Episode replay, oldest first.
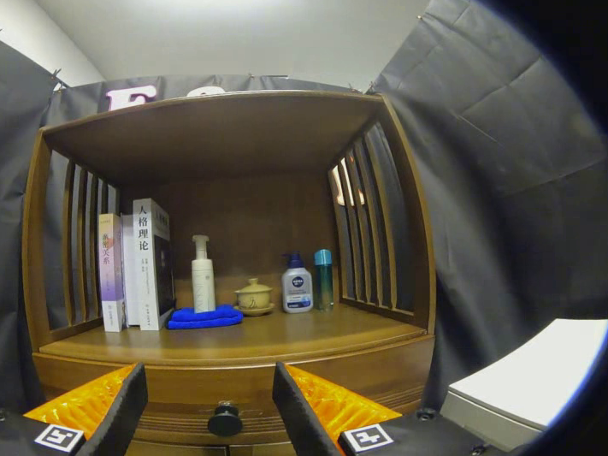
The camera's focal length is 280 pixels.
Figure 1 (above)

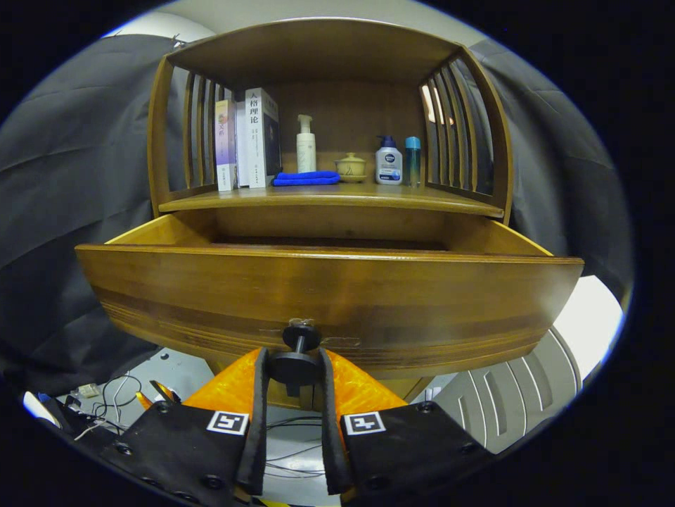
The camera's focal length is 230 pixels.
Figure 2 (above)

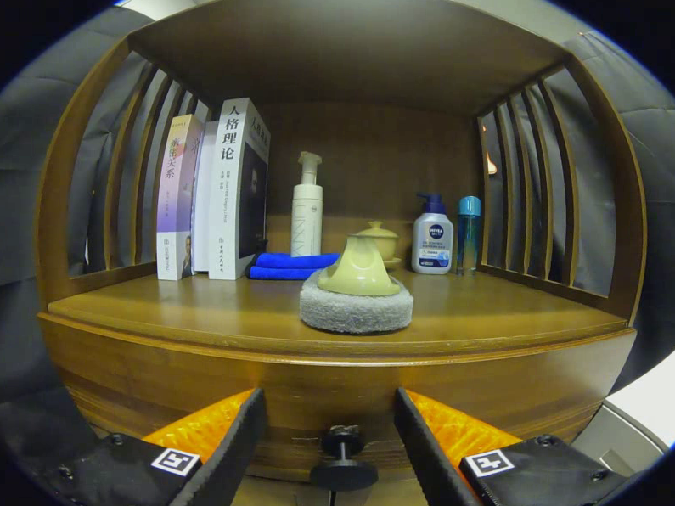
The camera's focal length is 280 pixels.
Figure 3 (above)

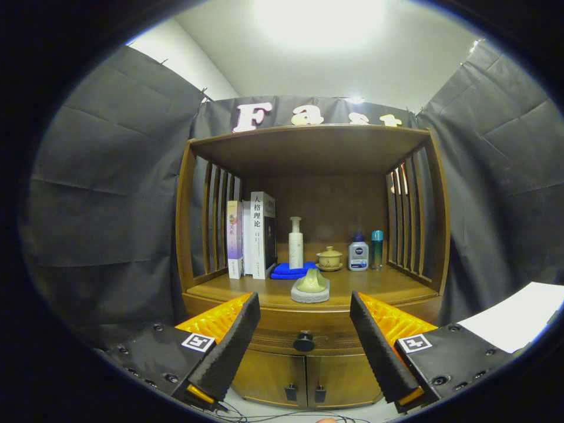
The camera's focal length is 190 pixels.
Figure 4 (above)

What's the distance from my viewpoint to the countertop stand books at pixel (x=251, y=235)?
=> 506 millimeters
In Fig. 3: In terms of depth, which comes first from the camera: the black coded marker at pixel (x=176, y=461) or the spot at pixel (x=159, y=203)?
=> the black coded marker at pixel (x=176, y=461)
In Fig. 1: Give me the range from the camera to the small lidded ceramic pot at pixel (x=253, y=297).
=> 527 millimeters
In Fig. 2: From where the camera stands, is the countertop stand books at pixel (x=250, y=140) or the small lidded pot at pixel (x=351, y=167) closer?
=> the countertop stand books
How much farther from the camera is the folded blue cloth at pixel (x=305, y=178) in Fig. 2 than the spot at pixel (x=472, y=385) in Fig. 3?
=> 310 millimeters
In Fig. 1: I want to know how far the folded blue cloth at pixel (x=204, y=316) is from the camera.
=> 431 millimeters
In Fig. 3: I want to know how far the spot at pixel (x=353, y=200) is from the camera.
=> 480 millimeters
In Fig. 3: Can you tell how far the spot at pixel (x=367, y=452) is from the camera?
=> 123 millimeters
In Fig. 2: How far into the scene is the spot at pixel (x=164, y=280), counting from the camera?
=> 134 millimeters
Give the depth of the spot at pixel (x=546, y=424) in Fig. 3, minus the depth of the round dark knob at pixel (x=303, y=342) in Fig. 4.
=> -121 millimeters
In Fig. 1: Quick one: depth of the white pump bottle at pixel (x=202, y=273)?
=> 507 millimeters
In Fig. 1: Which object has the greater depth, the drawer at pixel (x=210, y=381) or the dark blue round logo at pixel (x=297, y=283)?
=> the dark blue round logo
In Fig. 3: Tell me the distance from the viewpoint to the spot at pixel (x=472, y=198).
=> 391 millimeters
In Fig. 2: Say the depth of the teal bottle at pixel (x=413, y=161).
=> 486 millimeters
